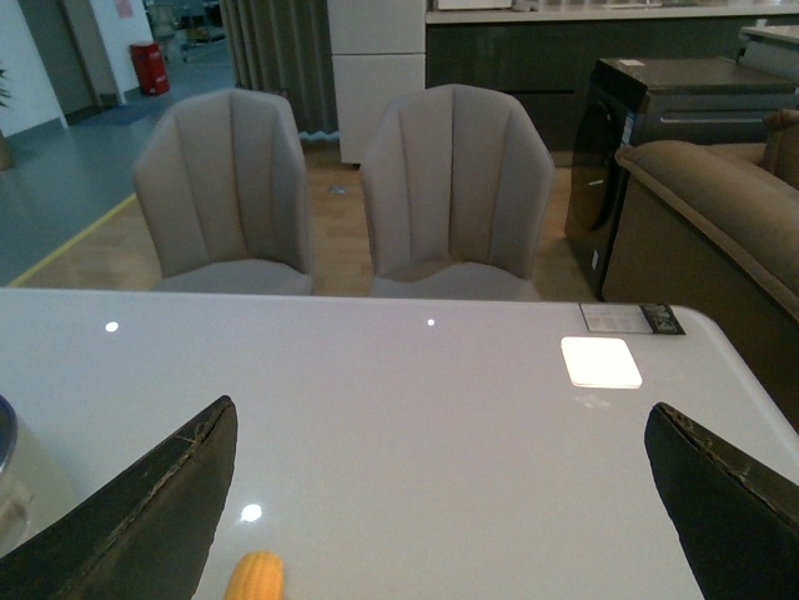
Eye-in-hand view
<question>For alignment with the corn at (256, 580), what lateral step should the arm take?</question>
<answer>left: 117 mm</answer>
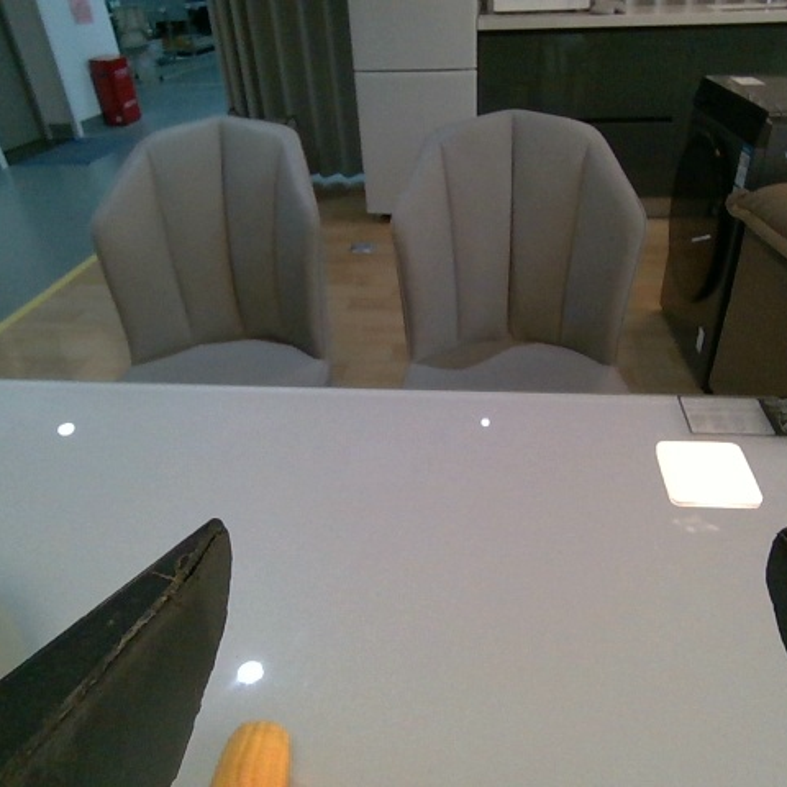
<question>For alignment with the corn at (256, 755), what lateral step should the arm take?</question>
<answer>left: 118 mm</answer>
